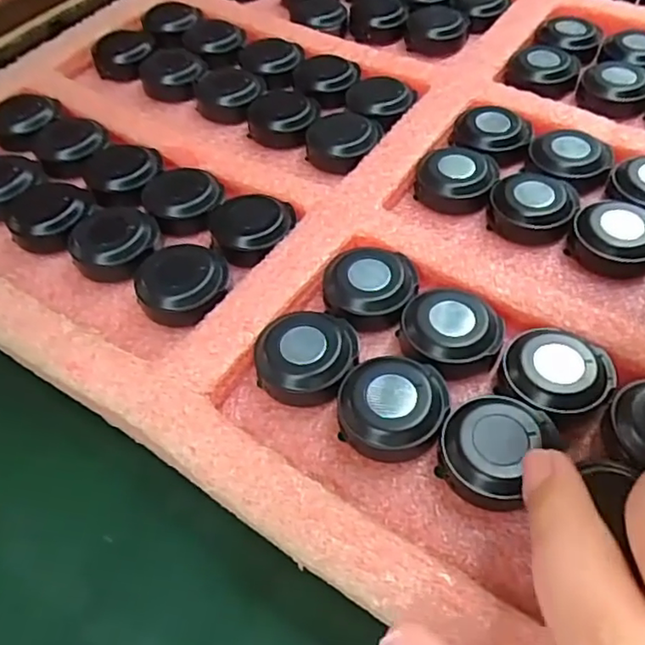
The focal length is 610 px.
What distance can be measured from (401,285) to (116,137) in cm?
14.4

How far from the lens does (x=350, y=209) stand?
0.22 meters

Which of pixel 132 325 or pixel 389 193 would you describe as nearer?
pixel 132 325

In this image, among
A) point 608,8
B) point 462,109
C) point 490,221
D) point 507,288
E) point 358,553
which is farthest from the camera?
point 608,8

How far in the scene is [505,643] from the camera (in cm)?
13.1

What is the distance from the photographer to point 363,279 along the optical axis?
199 millimetres

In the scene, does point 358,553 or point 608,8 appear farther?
point 608,8

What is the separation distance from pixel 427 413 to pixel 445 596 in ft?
0.15

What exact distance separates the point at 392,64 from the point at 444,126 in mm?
50

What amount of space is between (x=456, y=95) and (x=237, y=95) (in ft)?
0.31

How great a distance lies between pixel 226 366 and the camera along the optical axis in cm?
18.1

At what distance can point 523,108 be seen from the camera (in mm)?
256

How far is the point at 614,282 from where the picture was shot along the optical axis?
8.21 inches

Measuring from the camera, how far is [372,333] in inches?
7.85

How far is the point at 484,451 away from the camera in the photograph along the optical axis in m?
0.16

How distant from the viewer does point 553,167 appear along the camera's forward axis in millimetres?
231

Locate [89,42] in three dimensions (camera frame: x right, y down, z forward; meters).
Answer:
(-0.114, -0.137, 0.301)

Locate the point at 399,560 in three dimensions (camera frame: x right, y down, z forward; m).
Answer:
(0.018, 0.055, 0.142)

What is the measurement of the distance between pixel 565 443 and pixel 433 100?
156mm

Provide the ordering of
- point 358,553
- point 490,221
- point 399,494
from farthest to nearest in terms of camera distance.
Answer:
1. point 490,221
2. point 399,494
3. point 358,553

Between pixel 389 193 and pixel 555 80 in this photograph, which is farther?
pixel 555 80

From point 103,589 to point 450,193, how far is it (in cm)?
17.1

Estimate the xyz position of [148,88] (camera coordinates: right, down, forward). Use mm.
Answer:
(-81, -108, 284)
